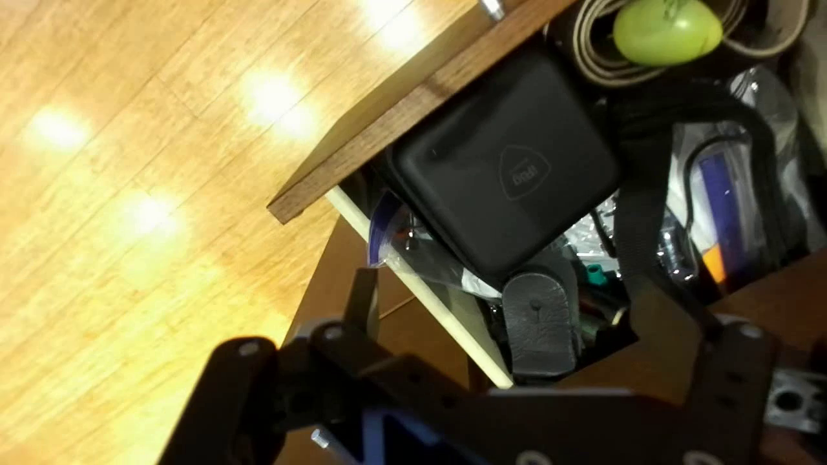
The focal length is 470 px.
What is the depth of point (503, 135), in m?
0.287
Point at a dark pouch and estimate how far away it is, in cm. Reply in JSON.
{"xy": [537, 329], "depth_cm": 35.7}
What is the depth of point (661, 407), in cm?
9.4
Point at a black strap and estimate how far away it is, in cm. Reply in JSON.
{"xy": [643, 201], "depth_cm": 31.2}
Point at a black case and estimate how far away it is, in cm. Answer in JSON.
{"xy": [503, 135], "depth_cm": 28.7}
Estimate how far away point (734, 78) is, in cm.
27.2
